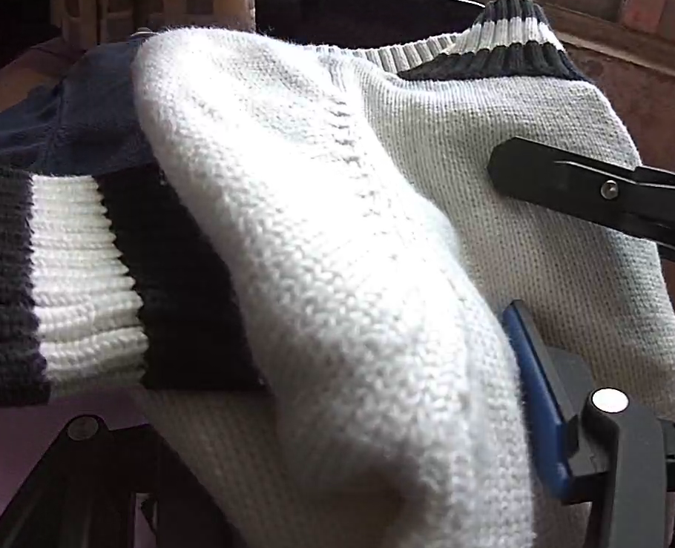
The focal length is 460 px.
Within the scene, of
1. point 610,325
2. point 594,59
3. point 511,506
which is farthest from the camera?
point 594,59

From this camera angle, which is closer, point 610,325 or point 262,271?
point 262,271

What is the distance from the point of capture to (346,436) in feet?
0.206

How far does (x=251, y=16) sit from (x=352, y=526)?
0.504m

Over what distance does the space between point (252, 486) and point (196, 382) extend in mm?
21

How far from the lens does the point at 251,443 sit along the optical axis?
0.076 metres

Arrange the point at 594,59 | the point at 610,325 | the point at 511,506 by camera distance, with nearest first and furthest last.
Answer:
the point at 511,506 < the point at 610,325 < the point at 594,59

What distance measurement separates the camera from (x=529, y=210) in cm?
12.5

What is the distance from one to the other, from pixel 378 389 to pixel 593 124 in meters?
0.107

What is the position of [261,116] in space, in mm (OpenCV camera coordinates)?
(-17, -34, 95)

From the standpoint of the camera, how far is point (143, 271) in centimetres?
8.0

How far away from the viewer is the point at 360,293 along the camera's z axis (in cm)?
7.0

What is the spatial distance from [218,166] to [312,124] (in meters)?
0.033

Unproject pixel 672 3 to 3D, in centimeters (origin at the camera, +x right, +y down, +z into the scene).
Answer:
(45.5, -36.3, 42.0)

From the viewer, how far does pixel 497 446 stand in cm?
7.2

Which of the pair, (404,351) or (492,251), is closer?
(404,351)

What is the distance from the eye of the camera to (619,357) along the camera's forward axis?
10.6cm

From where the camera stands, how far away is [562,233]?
122 mm

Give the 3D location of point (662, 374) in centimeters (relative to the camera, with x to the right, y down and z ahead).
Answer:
(8.7, 3.1, 10.1)

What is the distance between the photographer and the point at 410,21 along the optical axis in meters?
0.474

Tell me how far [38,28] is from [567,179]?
2.605 ft

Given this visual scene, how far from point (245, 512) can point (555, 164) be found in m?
0.112

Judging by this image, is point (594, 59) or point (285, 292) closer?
point (285, 292)
